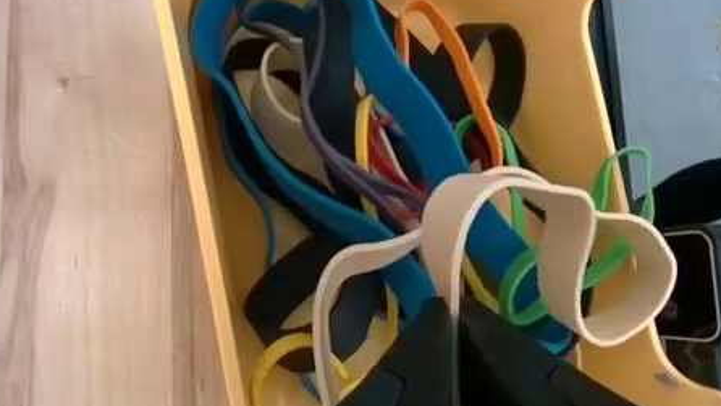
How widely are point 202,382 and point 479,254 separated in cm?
9.9

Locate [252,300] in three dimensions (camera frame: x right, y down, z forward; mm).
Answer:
(-35, 32, 173)

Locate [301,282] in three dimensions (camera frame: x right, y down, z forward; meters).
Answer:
(-0.019, 0.026, 0.172)

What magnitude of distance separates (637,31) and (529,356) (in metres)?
1.597

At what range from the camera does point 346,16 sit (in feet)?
0.524

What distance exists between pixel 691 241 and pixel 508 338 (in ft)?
0.498

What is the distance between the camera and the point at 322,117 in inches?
6.13

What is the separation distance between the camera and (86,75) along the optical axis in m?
0.178

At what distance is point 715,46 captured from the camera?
4.910ft

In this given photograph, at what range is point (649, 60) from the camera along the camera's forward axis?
54.99 inches

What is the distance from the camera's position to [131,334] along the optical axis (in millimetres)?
169

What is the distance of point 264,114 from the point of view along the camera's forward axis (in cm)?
16.4

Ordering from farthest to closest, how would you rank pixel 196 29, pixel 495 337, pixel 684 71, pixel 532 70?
1. pixel 684 71
2. pixel 532 70
3. pixel 196 29
4. pixel 495 337

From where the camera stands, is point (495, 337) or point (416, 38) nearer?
point (495, 337)

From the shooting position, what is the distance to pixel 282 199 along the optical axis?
177mm

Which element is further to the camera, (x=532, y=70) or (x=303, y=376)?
(x=532, y=70)

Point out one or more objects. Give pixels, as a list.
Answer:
- pale tan rubber band (568, 249)

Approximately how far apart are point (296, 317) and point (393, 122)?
0.232 feet
